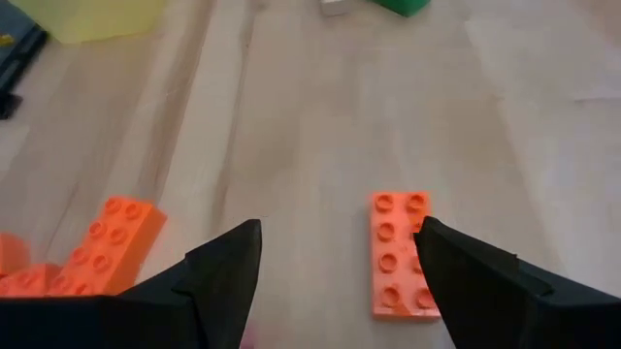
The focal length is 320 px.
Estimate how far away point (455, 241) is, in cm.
8.5
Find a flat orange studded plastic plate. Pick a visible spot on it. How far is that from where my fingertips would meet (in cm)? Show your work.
Where the fingertips would meet: pixel (341, 229), depth ~ 10.9 cm
Flat orange studded plastic plate: pixel (400, 254), depth ~ 15.4 cm
Forward = object depth - fingertip depth = 15.4 - 10.9 = 4.5 cm
Right of the fingertips ~ 3.3 cm
Down from the fingertips ~ 2.0 cm
Total distance = sqrt(forward**2 + right**2 + down**2) = sqrt(4.5**2 + 3.3**2 + 2.0**2) = 5.9 cm
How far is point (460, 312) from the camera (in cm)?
8.0
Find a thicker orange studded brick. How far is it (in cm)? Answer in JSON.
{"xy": [105, 245], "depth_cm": 17.9}
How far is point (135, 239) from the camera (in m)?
0.18
